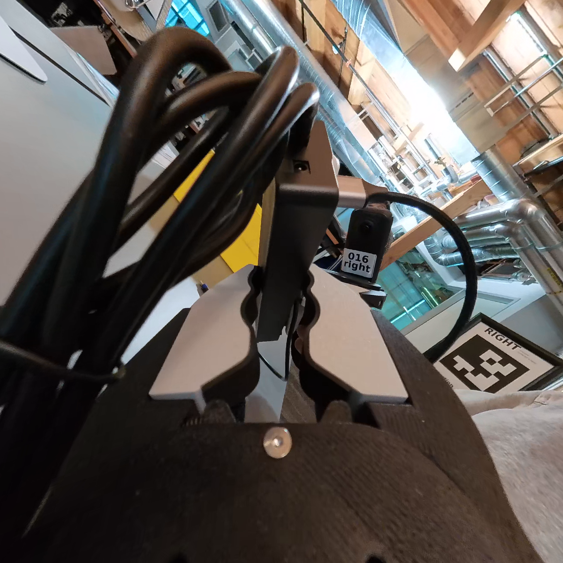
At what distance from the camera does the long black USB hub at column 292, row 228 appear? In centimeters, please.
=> Looks like 8.3 centimeters.
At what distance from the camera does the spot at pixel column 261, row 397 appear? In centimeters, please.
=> Looks like 24.9 centimeters.
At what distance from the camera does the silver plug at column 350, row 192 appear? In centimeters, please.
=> Looks like 9.1 centimeters.
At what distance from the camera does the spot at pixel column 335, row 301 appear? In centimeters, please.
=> Looks like 9.7 centimeters.
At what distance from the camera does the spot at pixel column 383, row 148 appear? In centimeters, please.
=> Looks like 428.7 centimeters.
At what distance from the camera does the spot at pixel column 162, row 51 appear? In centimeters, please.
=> Looks like 4.5 centimeters.
